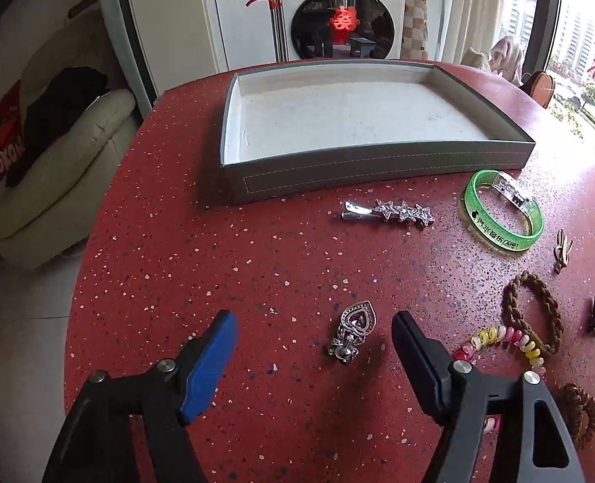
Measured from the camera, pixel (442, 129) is twenty-two centimetres away.
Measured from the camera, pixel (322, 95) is twenty-seven centimetres away.
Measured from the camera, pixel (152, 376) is seven centimetres away.
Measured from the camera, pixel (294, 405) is eleven centimetres away.
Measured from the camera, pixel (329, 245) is sixteen centimetres away.
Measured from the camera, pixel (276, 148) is twenty-one centimetres away.
